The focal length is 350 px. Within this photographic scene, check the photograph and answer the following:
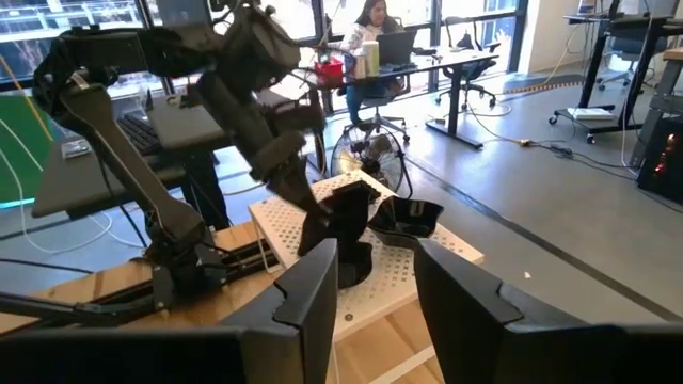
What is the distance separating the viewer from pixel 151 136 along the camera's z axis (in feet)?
3.504

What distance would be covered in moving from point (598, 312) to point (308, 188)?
172.4cm

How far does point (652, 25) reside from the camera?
8.089 feet

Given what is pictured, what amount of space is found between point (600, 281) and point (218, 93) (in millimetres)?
1997

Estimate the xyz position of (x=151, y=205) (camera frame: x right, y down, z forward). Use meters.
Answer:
(-0.307, 0.020, 0.537)

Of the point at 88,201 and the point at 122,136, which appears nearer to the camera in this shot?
the point at 122,136

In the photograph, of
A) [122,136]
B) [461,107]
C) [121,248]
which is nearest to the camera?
[122,136]

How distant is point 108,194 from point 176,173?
6.71 inches

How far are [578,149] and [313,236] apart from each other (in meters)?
3.168

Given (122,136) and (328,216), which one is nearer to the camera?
(328,216)

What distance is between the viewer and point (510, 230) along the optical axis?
207.7 cm

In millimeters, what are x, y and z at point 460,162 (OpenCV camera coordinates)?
(937, -246, 2866)

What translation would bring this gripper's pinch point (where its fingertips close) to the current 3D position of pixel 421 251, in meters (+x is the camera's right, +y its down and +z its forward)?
(0.011, -0.001, -0.009)

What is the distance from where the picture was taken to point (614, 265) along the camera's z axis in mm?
1786

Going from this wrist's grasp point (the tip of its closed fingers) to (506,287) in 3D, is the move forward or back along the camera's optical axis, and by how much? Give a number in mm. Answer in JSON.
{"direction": "back", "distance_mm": 38}

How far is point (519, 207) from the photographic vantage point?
2272 millimetres

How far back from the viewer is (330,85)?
220.3 cm

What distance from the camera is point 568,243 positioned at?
1942mm

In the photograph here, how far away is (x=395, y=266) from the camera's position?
44.9cm

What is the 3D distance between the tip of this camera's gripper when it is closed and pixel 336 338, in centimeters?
29.6

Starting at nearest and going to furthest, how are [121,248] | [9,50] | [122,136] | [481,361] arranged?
[481,361] → [122,136] → [121,248] → [9,50]

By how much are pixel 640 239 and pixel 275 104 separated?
2.349 meters

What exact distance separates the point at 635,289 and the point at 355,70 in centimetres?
193.1

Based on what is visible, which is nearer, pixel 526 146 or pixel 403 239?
pixel 403 239

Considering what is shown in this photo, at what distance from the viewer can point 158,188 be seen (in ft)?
1.813

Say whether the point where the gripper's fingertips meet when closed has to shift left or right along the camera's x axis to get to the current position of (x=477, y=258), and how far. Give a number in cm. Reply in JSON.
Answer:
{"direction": "right", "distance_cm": 16.0}

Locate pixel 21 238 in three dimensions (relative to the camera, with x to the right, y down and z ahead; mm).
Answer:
(-2195, 311, 2301)
